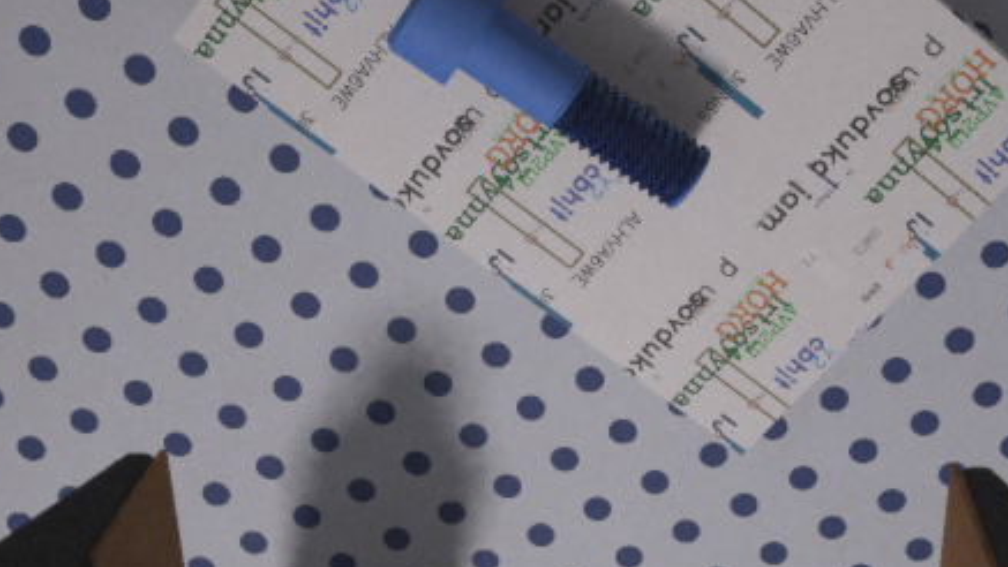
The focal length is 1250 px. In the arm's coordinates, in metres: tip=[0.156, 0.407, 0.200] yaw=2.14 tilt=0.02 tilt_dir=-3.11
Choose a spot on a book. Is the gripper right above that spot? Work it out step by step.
Book: pixel (656, 5)
Going straight down, the gripper lands at: (614, 30)
Error right in the image: about 0.012 m
Error up in the image: about 0.007 m
Image right, in the arm's axes = (cos(yaw), sin(yaw)) = (cos(2.14), sin(2.14)) = (-0.539, 0.842)
Image up, in the arm's axes = (-sin(yaw), cos(yaw)) = (-0.842, -0.539)
Move = error right * image right + error up * image up = 0.012 * (-0.539, 0.842) + 0.007 * (-0.842, -0.539) = (-0.012, 0.006) m
Target = tip + move = (0.156, 0.407) + (-0.012, 0.006) = (0.144, 0.413) m
Distance to move = sqrt((-0.012)^2 + 0.006^2) = 0.013 m
Lined up (within 0.02 m)? 0.013 < 0.02, so yes
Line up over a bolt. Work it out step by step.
Bolt: pixel (540, 77)
Going straight down, the gripper lands at: (614, 30)
Error right in the image: about -0.018 m
Error up in the image: about -0.006 m
Image right, in the arm's axes = (cos(yaw), sin(yaw)) = (cos(2.14), sin(2.14)) = (-0.539, 0.842)
Image up, in the arm's axes = (-sin(yaw), cos(yaw)) = (-0.842, -0.539)
Move = error right * image right + error up * image up = -0.018 * (-0.539, 0.842) + (-0.006) * (-0.842, -0.539) = (0.015, -0.012) m
Target = tip + move = (0.156, 0.407) + (0.015, -0.012) = (0.171, 0.395) m
Distance to move = sqrt(0.015^2 + (-0.012)^2) = 0.019 m
Lined up before moving (within 0.02 m)? 0.019 < 0.02, so yes
